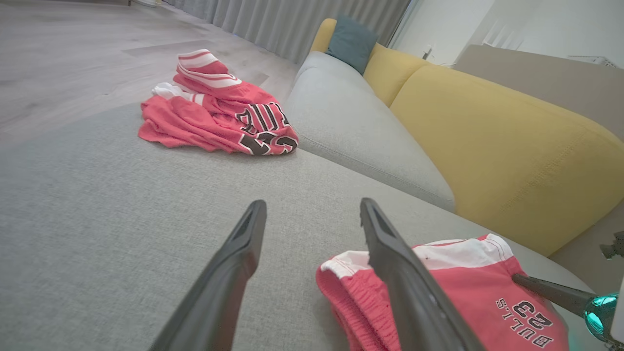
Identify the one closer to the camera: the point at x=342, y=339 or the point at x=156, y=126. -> point at x=342, y=339
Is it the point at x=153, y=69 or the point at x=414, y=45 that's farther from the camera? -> point at x=414, y=45
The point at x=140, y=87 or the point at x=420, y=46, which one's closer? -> point at x=140, y=87
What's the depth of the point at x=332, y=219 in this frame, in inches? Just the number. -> 11.1
